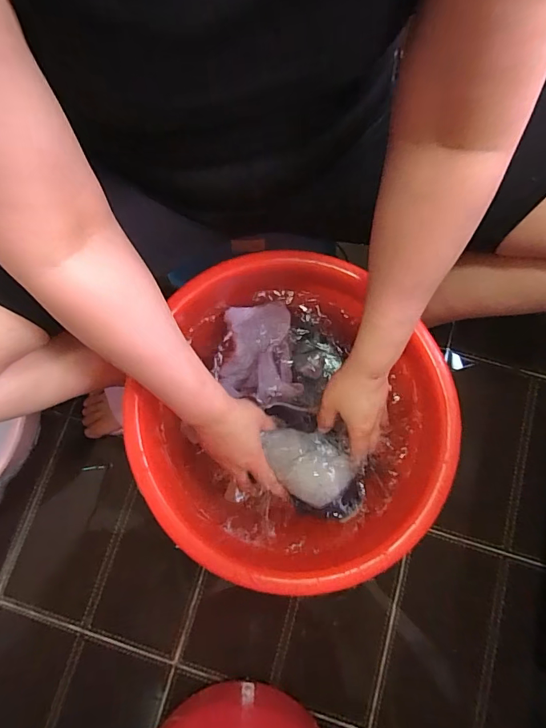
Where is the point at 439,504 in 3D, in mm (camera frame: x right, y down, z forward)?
(162, 137, 426)

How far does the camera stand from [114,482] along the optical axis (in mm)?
1382

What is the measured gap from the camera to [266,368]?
554 millimetres

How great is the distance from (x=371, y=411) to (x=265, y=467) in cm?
14.1

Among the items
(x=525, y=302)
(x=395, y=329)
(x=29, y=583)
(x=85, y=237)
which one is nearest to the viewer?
(x=85, y=237)

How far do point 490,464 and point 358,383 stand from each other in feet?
1.472

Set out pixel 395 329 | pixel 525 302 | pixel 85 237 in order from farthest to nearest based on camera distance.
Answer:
pixel 525 302 → pixel 395 329 → pixel 85 237

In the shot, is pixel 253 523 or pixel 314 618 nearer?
pixel 253 523

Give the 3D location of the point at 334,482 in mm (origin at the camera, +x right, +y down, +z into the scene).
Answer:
(71, 139, 509)

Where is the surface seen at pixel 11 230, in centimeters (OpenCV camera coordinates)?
(-16.8, -8.5, 26.7)

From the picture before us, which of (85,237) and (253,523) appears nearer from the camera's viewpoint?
(85,237)

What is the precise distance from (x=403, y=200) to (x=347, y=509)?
0.340 meters

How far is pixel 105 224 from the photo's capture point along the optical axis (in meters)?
0.326

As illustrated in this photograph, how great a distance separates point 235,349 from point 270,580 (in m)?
0.263

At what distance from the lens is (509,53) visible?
24.6 centimetres

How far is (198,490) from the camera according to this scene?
0.506 m

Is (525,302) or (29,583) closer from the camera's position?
(525,302)

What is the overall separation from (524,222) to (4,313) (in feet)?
1.633

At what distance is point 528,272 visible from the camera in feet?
1.478

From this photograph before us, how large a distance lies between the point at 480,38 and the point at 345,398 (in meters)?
0.319

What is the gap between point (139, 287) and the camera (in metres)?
0.355

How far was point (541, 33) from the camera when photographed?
23.8 cm

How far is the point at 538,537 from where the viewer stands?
26.36 inches
